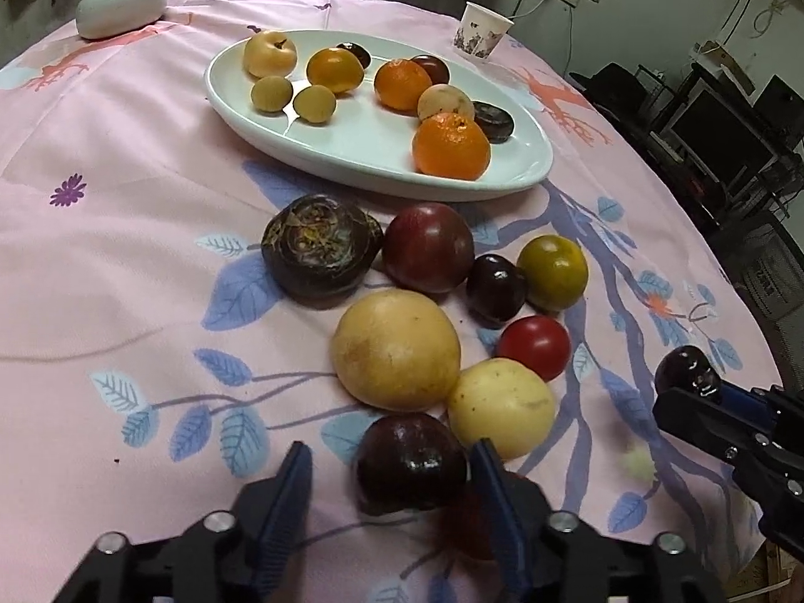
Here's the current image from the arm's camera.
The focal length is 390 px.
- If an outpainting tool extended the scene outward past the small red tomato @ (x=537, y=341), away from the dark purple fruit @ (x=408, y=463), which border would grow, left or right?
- Right.
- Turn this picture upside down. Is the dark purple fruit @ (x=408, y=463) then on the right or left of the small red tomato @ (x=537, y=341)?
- Right.
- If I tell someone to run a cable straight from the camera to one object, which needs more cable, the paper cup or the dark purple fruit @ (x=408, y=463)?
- The paper cup.
